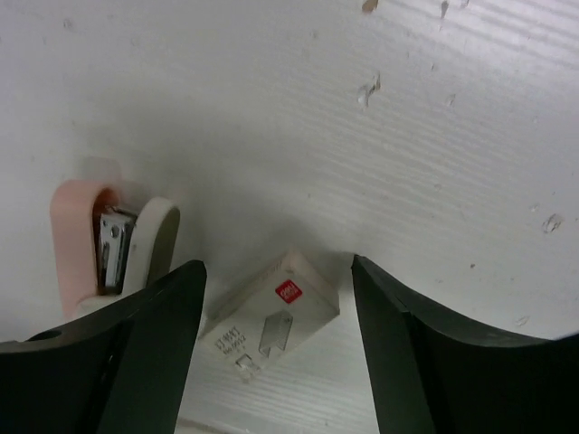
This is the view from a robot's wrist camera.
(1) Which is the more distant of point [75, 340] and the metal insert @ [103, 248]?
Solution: the metal insert @ [103, 248]
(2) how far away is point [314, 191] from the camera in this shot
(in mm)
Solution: 141 millimetres
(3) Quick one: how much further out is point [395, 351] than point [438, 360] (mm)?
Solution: 27 millimetres
